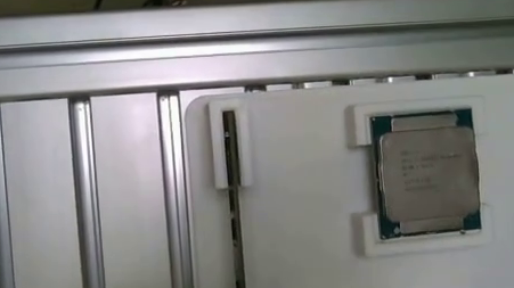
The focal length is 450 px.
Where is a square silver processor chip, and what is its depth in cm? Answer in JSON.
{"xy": [426, 166], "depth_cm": 18.6}
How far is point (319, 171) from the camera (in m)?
0.196
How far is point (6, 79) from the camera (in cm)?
19.6
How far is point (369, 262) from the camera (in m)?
0.196
